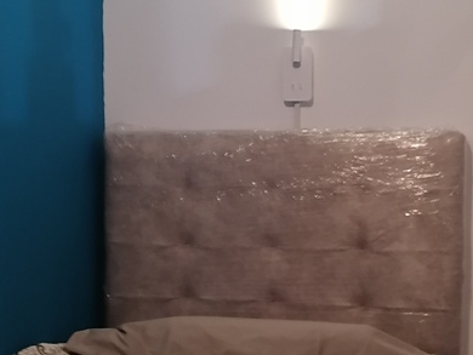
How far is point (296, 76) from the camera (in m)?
3.028
